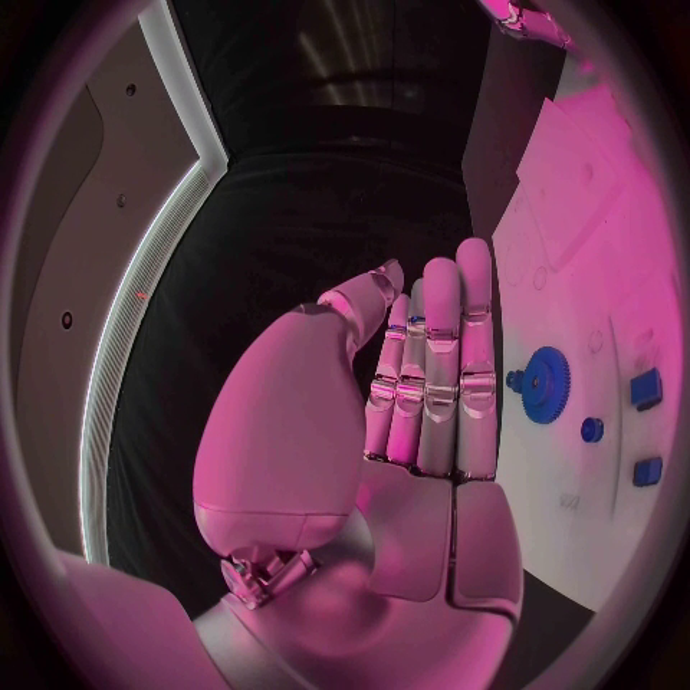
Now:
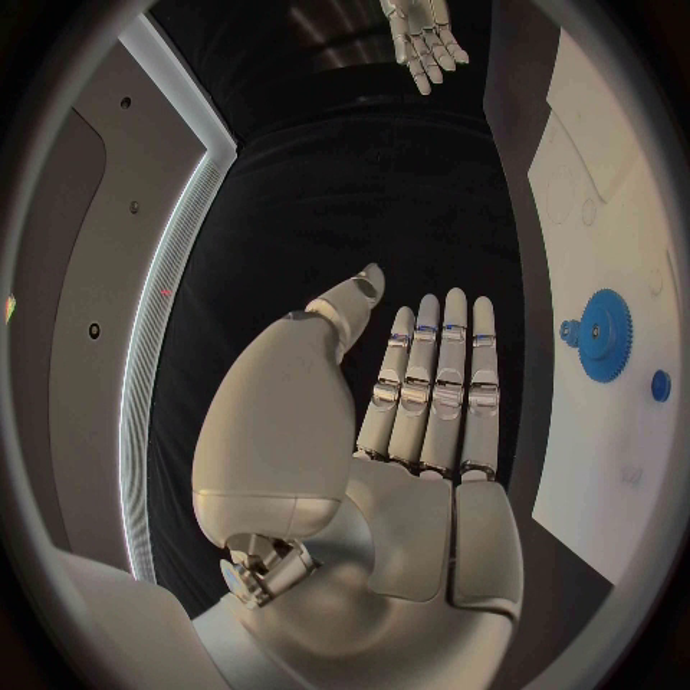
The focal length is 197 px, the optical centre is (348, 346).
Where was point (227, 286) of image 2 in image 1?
[204, 301]
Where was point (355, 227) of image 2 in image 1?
[334, 263]
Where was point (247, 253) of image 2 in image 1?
[227, 271]
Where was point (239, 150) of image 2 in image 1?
[230, 165]
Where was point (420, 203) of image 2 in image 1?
[396, 246]
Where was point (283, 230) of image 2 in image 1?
[265, 255]
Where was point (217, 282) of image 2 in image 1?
[195, 295]
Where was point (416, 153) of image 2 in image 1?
[397, 197]
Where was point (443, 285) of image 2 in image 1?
hidden
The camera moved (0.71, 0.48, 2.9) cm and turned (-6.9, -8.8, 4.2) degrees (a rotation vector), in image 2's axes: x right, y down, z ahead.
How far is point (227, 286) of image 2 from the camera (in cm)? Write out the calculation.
Match in image 1: (204, 301)
Lens distortion: too large to triangulate
Depth by eye: about 81.2 cm
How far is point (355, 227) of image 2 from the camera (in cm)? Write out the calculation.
Match in image 1: (334, 263)
Lens distortion: too large to triangulate
Depth by eye: about 71.7 cm
